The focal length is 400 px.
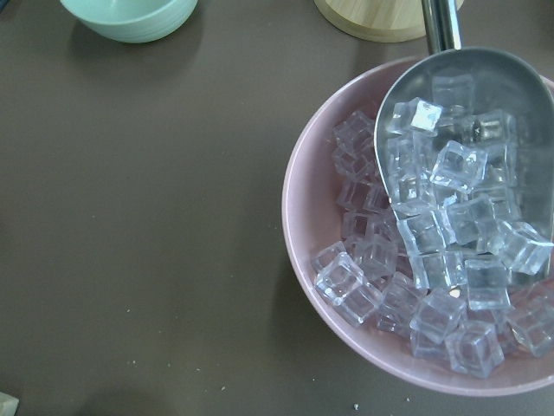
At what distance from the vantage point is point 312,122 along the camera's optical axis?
0.248 metres

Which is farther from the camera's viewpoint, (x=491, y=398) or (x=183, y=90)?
(x=183, y=90)

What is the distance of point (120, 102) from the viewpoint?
38.2 centimetres

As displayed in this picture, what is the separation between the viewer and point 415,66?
23.5 centimetres

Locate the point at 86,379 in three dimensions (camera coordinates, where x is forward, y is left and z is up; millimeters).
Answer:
(314, 151, -136)

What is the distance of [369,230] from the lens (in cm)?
28.2

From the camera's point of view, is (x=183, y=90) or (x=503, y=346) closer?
(x=503, y=346)

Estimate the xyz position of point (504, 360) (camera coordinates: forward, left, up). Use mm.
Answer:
(228, -129, -88)

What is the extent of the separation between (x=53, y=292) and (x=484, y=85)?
14.13 inches

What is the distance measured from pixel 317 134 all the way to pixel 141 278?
190 millimetres

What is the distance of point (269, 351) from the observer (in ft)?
1.012

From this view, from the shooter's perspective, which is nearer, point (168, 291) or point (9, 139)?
point (168, 291)

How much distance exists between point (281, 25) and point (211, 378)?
12.74 inches

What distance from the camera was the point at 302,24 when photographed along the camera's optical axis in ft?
1.274

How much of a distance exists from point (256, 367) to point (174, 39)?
314mm

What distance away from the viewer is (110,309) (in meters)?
0.328

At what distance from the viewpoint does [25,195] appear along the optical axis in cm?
36.3

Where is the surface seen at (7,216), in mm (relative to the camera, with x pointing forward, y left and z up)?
(359, 244, -9)

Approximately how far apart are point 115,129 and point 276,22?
7.31 inches

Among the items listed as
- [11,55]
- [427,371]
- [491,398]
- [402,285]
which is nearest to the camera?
[427,371]

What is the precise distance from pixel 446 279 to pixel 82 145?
0.328m

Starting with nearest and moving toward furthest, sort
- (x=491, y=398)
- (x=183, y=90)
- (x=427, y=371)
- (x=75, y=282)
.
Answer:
(x=427, y=371), (x=491, y=398), (x=75, y=282), (x=183, y=90)

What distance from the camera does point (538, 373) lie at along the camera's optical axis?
20.7cm
